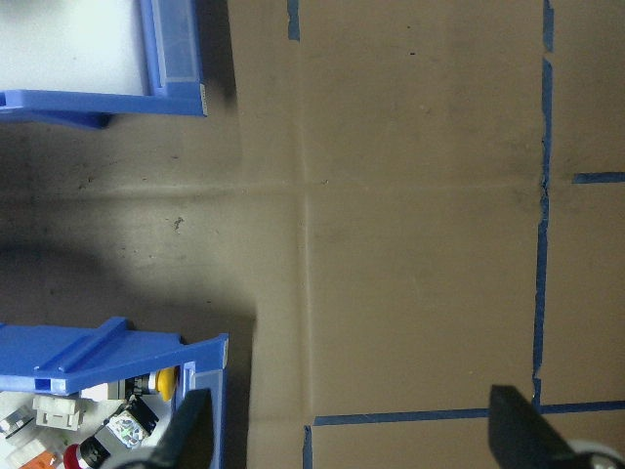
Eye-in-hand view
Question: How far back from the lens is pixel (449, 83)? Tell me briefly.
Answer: Roughly 42.6 cm.

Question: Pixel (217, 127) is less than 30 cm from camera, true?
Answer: no

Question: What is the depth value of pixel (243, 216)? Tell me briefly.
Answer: 43.4 cm, roughly.

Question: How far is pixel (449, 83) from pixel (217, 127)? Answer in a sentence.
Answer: They're about 22.3 cm apart.

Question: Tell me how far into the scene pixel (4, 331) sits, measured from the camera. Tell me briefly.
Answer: Close to 41.6 cm.

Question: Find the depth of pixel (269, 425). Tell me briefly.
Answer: About 46.2 cm from the camera.

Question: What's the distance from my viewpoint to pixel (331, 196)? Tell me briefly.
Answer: Roughly 43.6 cm.

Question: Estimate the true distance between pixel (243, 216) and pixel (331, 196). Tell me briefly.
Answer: Best guess: 8.7 cm.

